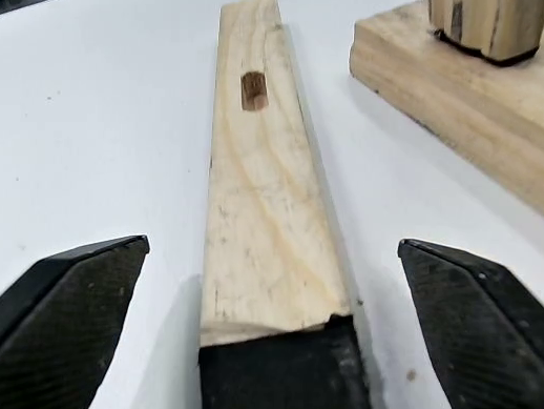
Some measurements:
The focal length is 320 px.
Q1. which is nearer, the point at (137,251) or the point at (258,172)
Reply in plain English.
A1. The point at (137,251) is nearer.

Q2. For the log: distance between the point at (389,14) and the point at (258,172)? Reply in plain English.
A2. Estimated: 5 inches.

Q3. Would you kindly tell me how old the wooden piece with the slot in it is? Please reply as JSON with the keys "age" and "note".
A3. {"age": null, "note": "The photo can't show how old the wooden piece is."}

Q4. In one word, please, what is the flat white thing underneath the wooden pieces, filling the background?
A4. Table

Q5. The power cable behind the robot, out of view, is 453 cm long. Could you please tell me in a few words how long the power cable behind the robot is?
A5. 453 cm long

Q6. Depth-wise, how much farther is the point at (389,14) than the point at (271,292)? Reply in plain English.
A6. The point at (389,14) is 3 inches farther back.

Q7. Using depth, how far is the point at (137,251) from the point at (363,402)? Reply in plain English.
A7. roughly 3 inches

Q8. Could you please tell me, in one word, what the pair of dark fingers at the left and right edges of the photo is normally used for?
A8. Gripping

